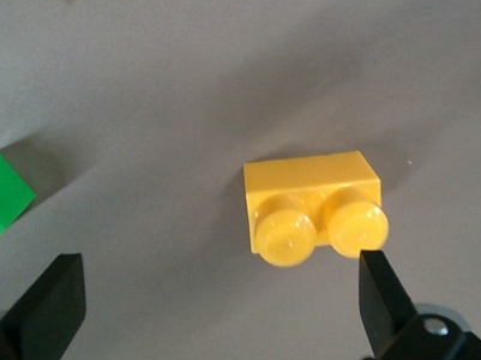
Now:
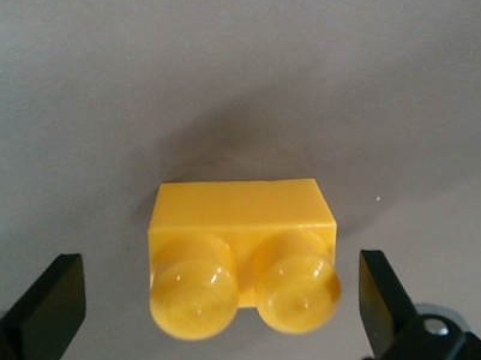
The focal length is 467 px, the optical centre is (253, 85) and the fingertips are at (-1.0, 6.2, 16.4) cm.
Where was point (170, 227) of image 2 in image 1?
[260, 191]
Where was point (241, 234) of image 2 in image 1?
[311, 192]
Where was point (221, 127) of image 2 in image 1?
[283, 116]
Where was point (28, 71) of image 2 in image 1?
[140, 87]
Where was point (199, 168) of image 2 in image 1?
[271, 149]
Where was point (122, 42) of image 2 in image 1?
[206, 59]
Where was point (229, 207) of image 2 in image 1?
[299, 175]
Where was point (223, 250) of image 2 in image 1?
[300, 203]
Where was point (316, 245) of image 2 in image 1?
[366, 196]
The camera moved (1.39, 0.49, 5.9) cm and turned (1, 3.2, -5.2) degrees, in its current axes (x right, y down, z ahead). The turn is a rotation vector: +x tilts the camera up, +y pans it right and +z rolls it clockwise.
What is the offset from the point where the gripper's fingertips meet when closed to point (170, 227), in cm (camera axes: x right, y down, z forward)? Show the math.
Match in image 1: (260, 191)
Lens distortion: small
Corrected for the turn = (260, 191) rotated by (-1, -3.2, 5.2) degrees = (224, 199)
Shift in x = 224 - 170 = 54 px
Pixels from centre = 224 - 253 = -29 px
Depth = (focal length × move right - pixels from centre × move ahead) / shift = (467 × 1.39 - (-29) × 5.9) / 54 = (649.13 - (-171.1)) / 54 = 820.23 / 54 = 15.2 cm
Right of the camera = (x - centre x) × depth / focal length = (170 - 253) × 15.2 / 467 = -2.7 cm
Down from the camera = (y - centre y) × depth / focal length = (227 - 85) × 15.2 / 467 = 4.6 cm
From the fingertips = (right, down, depth) - fingertips = (-2.7, 4.6, 15.2) - (-1.0, 6.2, 16.4) = (-1.7, -1.6, -1.2) cm
If I closed now, would that point be between the fingertips? maybe
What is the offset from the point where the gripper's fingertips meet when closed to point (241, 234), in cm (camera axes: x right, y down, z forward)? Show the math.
Match in image 1: (311, 192)
Lens distortion: small
Corrected for the turn = (311, 192) rotated by (-1, -3.2, 5.2) degrees = (275, 204)
Shift in x = 275 - 241 = 34 px
Pixels from centre = 275 - 253 = 22 px
Depth = (focal length × move right - pixels from centre × move ahead) / shift = (467 × 1.39 - 22 × 5.9) / 34 = (649.13 - 129.8) / 34 = 519.33 / 34 = 15.3 cm
Right of the camera = (x - centre x) × depth / focal length = (241 - 253) × 15.3 / 467 = -0.4 cm
Down from the camera = (y - centre y) × depth / focal length = (234 - 85) × 15.3 / 467 = 4.9 cm
From the fingertips = (right, down, depth) - fingertips = (-0.4, 4.9, 15.3) - (-1.0, 6.2, 16.4) = (0.6, -1.3, -1.1) cm
If I closed now, would that point be between the fingertips? maybe
